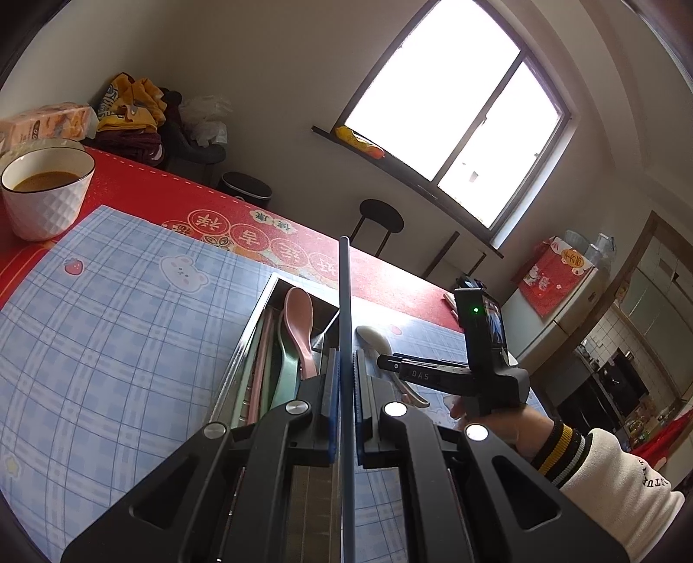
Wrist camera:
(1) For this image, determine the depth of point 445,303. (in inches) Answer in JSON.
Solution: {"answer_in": 26.8}
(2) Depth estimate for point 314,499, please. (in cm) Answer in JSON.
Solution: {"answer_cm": 15.5}
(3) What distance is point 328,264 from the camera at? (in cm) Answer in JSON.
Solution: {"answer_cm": 48.4}
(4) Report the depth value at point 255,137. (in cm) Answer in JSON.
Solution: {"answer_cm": 99.0}
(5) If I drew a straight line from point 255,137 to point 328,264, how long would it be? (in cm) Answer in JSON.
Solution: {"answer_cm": 87.6}
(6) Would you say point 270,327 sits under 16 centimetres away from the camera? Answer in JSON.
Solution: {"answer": false}
